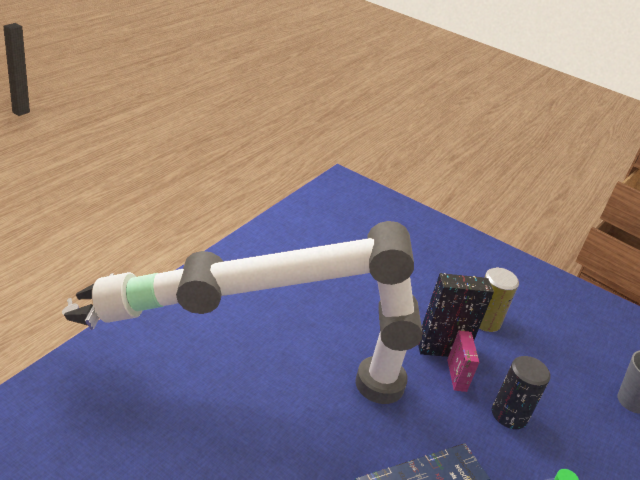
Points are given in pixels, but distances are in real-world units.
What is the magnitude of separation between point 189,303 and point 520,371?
1.825 feet

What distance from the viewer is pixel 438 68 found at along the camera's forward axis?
4.950m

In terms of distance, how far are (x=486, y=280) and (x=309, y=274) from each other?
380 mm

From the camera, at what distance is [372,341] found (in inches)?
53.18

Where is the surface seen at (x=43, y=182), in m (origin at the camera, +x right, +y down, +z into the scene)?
(-1.214, -0.252, 3.088)

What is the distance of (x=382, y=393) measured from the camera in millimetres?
1208

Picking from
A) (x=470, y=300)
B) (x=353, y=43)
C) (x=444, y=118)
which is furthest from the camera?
(x=353, y=43)

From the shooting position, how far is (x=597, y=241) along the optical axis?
254.3 centimetres

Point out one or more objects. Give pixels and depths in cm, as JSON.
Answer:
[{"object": "can", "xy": [520, 392], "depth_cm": 117.6}]

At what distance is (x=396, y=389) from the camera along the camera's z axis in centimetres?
121.4

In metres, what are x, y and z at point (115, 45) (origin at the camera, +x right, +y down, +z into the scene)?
(-1.273, -1.211, 4.377)

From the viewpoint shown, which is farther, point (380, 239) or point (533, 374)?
point (533, 374)

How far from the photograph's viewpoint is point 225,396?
1.186 meters

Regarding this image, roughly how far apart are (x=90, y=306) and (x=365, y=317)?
54.1 cm

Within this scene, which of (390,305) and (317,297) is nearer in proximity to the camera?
(390,305)

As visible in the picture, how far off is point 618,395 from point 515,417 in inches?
10.30

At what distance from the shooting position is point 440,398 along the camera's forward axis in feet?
4.137

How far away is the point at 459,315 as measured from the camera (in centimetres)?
128.6
